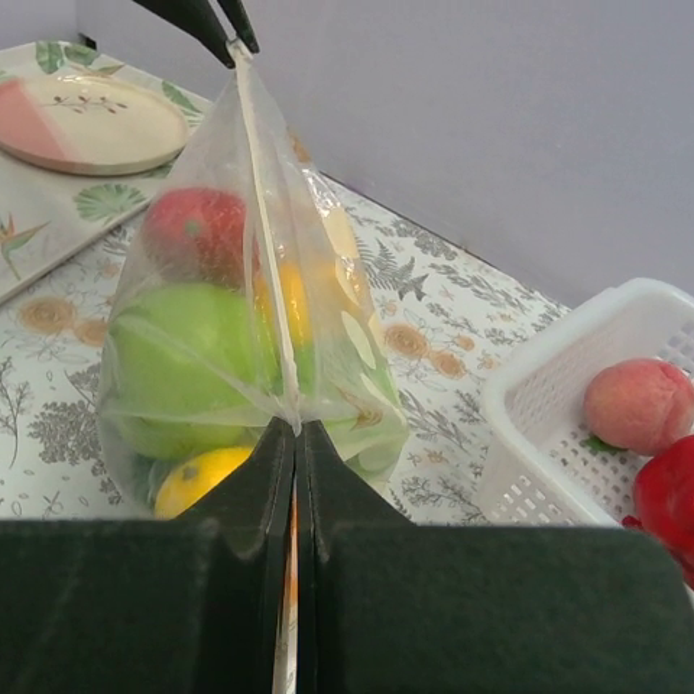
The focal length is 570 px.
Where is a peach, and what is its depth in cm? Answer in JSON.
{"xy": [639, 401], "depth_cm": 40.5}
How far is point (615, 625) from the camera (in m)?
0.03
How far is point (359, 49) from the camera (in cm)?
59.9
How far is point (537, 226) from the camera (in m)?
0.59
